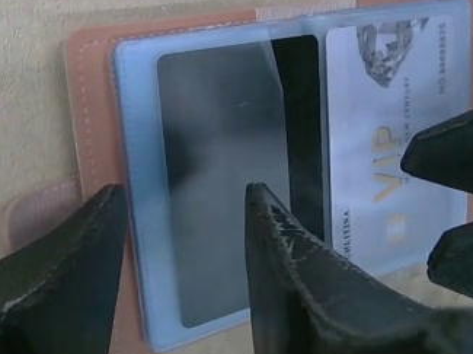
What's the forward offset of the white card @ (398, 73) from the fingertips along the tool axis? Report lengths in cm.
5.4 cm or so.
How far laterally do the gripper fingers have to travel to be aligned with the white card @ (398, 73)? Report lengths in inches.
2.8 in to the right, approximately.
